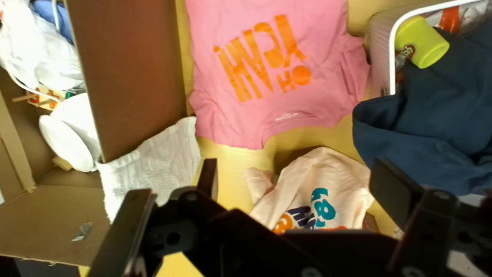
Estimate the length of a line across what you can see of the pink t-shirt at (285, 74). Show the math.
True span ≈ 31.3 cm
Edges: (193, 74), (367, 74)
Span in pixels = 367 - 193 = 174 px
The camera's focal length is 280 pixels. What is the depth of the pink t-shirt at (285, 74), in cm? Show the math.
Depth = focal length * true span / span in pixels = 280 * 31.3 / 174 = 50.4 cm
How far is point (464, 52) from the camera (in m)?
0.324
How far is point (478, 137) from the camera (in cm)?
33.4
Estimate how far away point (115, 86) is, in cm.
34.0
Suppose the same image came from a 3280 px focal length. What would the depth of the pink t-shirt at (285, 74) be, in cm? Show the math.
Depth = focal length * true span / span in pixels = 3280 * 31.3 / 174 = 590.0 cm
